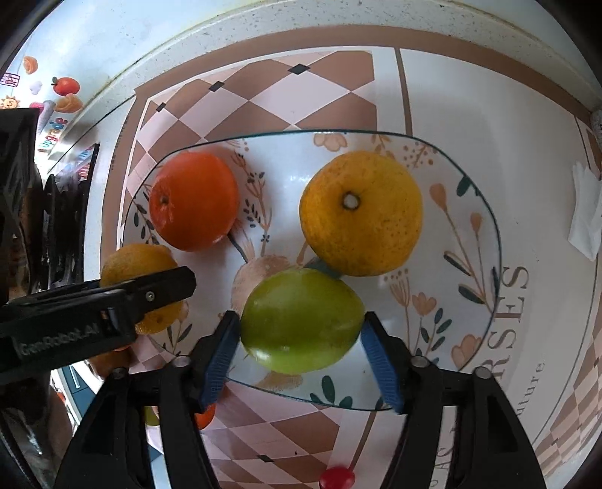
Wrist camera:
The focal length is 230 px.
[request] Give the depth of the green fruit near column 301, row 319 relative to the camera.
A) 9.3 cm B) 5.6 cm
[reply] A)
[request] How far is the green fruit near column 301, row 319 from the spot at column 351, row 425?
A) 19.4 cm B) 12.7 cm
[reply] B)
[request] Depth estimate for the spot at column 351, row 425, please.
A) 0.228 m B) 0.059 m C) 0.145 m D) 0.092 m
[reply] C)
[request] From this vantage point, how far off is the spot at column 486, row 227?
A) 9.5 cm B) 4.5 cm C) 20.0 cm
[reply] A)
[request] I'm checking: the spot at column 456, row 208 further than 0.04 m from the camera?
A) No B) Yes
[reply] B)
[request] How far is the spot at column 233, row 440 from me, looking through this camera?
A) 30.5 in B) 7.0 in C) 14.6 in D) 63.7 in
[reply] B)
